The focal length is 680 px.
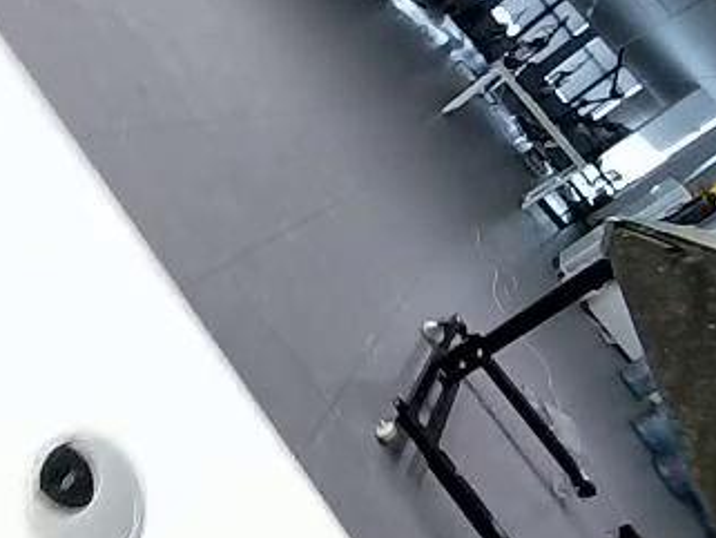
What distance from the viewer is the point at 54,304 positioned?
0.306 meters

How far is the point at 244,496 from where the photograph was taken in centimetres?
34.2

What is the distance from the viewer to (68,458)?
26.8 centimetres

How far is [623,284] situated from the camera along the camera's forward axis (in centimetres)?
10.0

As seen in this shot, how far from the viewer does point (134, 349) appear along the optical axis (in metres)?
0.334

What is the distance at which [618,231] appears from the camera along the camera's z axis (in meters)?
0.099

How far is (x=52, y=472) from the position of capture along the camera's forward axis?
26.0 cm
